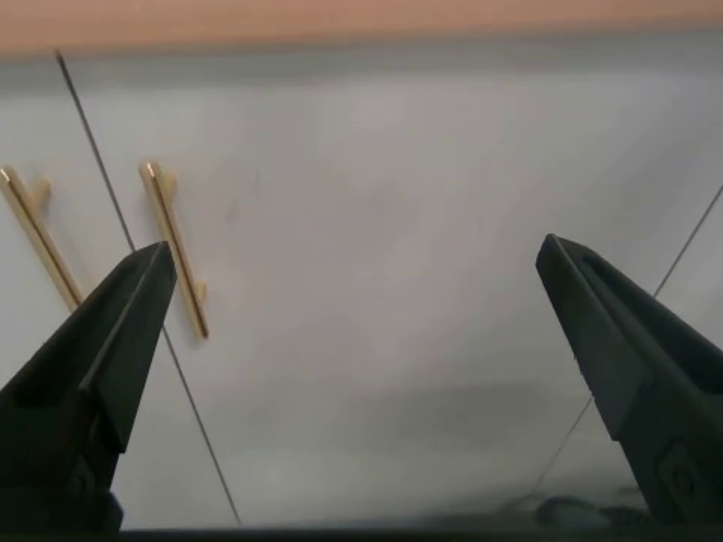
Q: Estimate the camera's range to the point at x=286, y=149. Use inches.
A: 10.8
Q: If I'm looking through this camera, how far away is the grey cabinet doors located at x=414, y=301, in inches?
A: 15.0
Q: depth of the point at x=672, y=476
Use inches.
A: 3.4
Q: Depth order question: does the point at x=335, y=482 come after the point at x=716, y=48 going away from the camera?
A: Yes.
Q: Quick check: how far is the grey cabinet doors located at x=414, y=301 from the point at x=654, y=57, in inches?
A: 8.3
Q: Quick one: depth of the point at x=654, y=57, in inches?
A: 10.4
